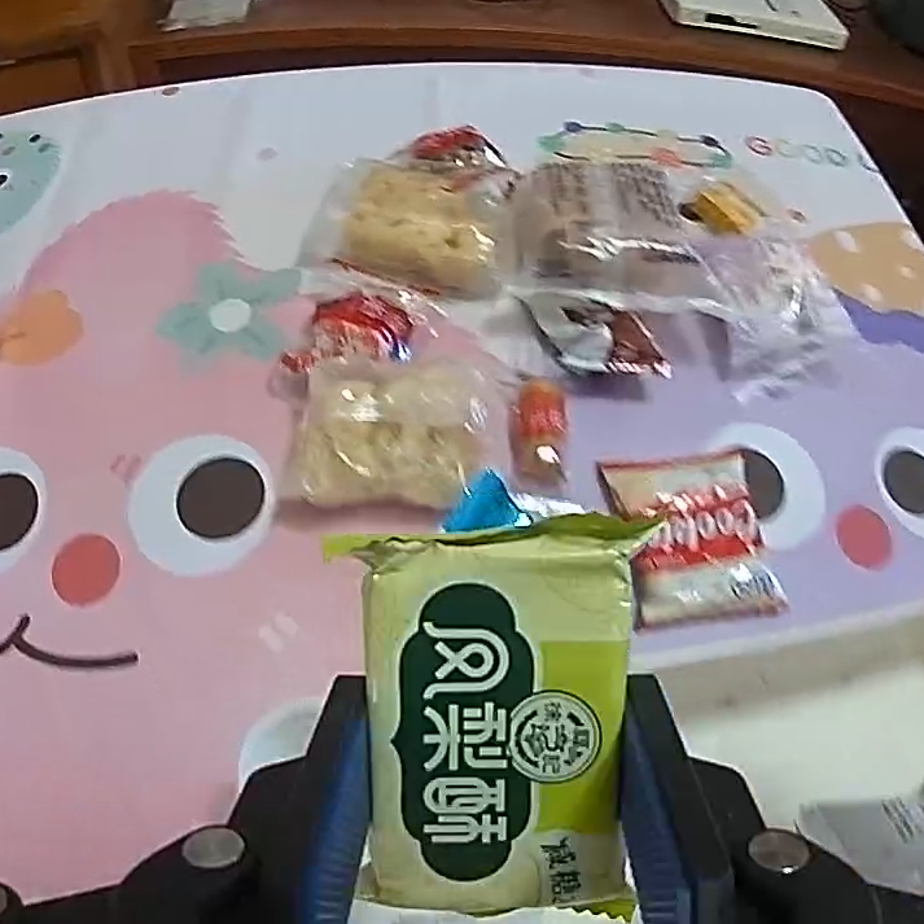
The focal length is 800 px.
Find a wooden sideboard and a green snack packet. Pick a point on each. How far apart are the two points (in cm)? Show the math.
Wooden sideboard: at (489, 25), depth: about 104.3 cm
Green snack packet: at (498, 725), depth: about 10.6 cm
Offset across the image: about 74.1 cm
Depth offset = 104.3 - 10.6 = 93.7 cm
Straight-line distance = sqrt(offset across the image^2 + depth offset^2) = sqrt(74.1^2 + 93.7^2) = 119.5 cm
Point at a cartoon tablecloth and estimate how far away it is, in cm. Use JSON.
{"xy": [74, 427], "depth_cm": 35.3}
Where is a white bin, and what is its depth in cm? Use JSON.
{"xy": [852, 699], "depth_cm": 32.4}
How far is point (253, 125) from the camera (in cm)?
45.9
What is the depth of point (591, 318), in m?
0.375
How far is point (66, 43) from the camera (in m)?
0.839
